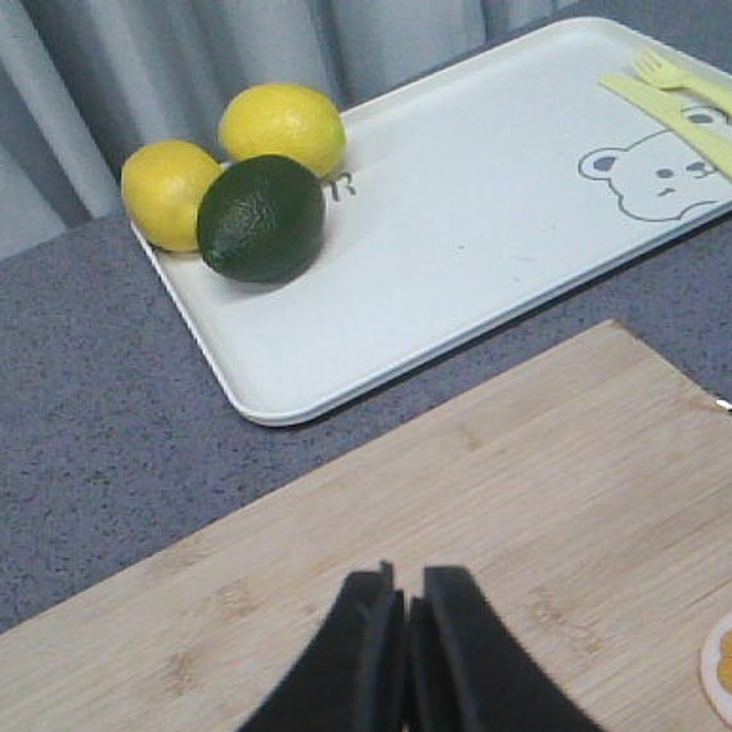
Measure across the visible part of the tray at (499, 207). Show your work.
True size ≈ 37.9 cm
Edges: (193, 334), (722, 70)
Size in the image = √((722 − 193)² + (334 − 70)²) = 591 px
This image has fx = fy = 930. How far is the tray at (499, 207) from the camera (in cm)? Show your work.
Distance from the camera = focal length × true size / size in the image = 930 × 37.9 / 591 = 59.6 cm
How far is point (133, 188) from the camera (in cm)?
56.8
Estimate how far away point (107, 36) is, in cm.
61.3
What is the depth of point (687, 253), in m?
0.507
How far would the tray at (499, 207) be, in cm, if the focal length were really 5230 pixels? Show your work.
Distance from the camera = focal length × true size / size in the image = 5230 × 37.9 / 591 = 335.4 cm
